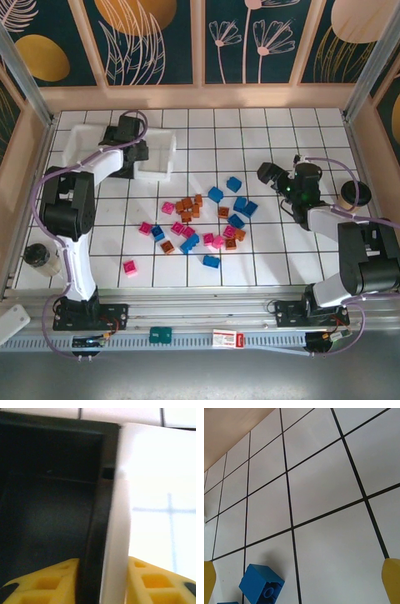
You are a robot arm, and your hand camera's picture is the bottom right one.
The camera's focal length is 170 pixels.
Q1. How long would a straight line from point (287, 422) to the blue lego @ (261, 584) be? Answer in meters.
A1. Estimated: 0.292 meters.

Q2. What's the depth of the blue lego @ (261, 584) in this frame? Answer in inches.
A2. That's 7.5 inches.

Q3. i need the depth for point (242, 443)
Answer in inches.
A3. Looks like 16.8 inches.

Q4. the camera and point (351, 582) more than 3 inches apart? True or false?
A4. true

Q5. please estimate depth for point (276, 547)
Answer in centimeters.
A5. About 23.5 centimeters.

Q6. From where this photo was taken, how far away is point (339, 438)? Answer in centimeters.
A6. 23.8 centimeters from the camera.

